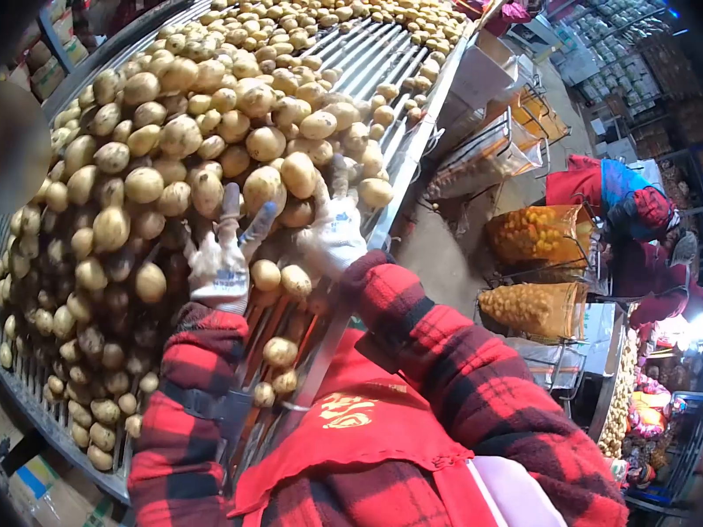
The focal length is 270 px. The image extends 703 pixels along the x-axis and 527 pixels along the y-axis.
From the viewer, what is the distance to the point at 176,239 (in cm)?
29.2

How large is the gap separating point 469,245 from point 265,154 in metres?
1.571

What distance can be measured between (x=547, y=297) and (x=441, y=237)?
0.713m

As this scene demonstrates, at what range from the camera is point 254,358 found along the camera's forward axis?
397 mm

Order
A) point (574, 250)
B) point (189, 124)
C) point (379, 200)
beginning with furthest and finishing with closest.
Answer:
point (574, 250)
point (379, 200)
point (189, 124)

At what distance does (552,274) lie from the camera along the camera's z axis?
1.434 meters

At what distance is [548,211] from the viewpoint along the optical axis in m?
1.262

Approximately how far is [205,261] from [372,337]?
0.237m

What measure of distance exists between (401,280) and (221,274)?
22.4 centimetres

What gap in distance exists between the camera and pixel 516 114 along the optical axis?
2.001 m

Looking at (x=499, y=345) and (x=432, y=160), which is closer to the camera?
(x=499, y=345)

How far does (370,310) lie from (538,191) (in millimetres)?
2829

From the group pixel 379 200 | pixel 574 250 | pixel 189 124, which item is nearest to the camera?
pixel 189 124

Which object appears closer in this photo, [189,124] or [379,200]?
[189,124]

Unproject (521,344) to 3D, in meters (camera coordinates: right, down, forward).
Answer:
(0.846, 0.394, 1.107)

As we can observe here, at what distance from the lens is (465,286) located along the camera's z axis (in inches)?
62.61

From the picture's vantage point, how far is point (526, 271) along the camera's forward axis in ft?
5.058

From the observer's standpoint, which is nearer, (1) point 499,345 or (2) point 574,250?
(1) point 499,345

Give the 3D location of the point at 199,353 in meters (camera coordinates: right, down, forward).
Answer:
(-0.175, 0.101, 0.262)

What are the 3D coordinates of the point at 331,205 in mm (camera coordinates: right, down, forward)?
(-27, -81, 367)

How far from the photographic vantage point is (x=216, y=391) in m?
0.271

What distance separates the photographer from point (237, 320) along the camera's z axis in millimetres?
309

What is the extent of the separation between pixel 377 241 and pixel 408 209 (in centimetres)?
115.9
